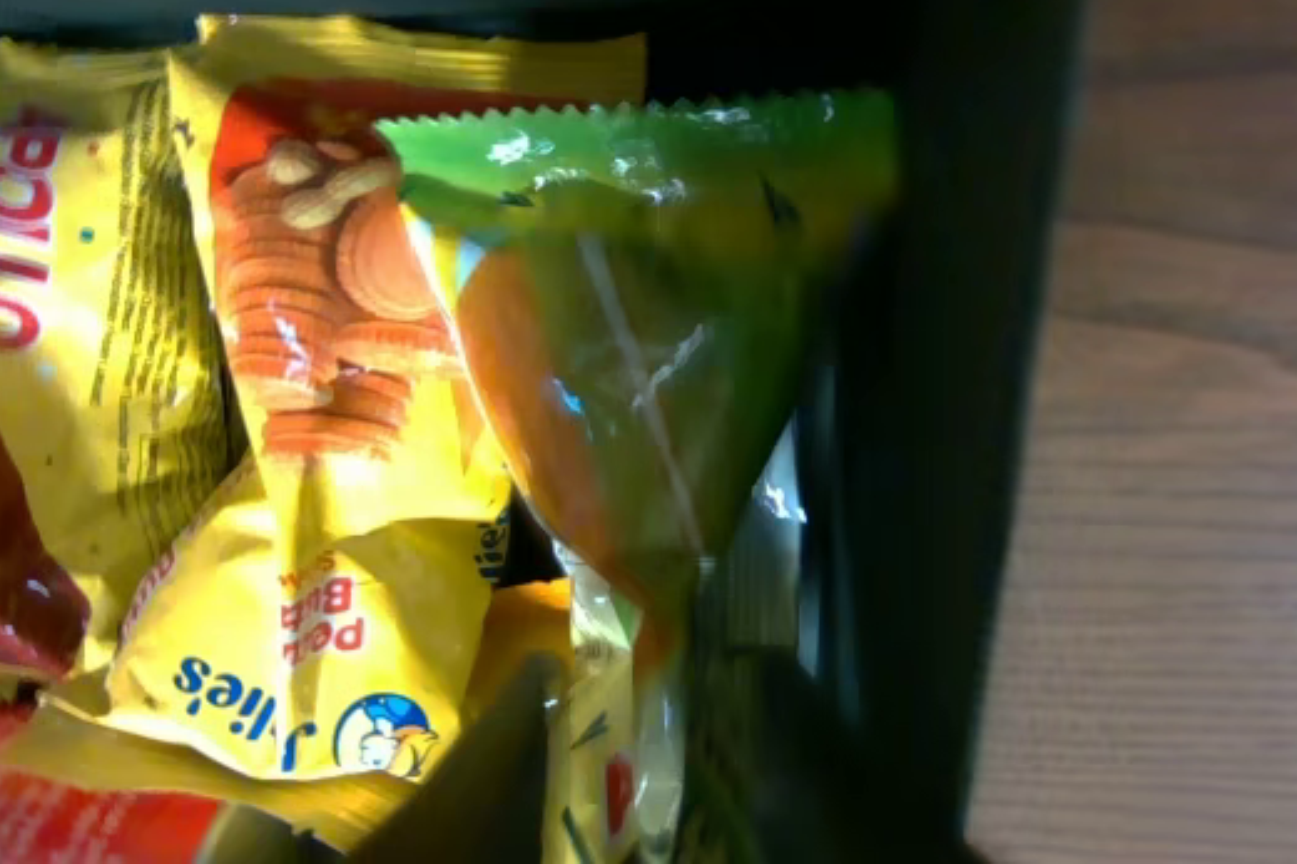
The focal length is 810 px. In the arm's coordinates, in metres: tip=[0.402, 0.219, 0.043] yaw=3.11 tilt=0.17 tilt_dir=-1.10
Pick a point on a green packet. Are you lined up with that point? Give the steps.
Green packet: at (636, 237)
Where the gripper would land: (645, 709)
Error right in the picture ~ -0.001 m
Error up in the picture ~ 0.054 m
Picture right, in the arm's axes = (cos(yaw), sin(yaw)) = (cos(3.11), sin(3.11)) = (-1.000, 0.032)
Picture up, in the arm's axes = (-sin(yaw), cos(yaw)) = (-0.032, -1.000)
Move = error right * picture right + error up * picture up = -0.001 * (-1.000, 0.032) + 0.054 * (-0.032, -1.000) = (-0.001, -0.054) m
Goal = tip + move = (0.402, 0.219) + (-0.001, -0.054) = (0.401, 0.165) m
Length of the move = sqrt((-0.001)**2 + (-0.054)**2) = 0.054 m
Lined up (within 0.02 m)? 0.054 >= 0.02, so no
